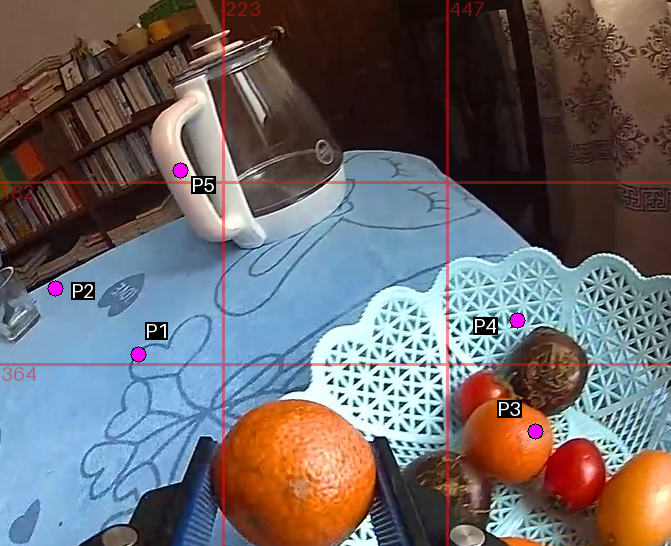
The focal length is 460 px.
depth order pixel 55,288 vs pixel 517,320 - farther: Pixel 55,288
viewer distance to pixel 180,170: 0.360 metres
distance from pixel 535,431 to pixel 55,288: 0.617 metres
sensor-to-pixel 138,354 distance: 0.352 metres
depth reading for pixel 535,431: 0.163 metres
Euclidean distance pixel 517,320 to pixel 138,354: 0.289 metres
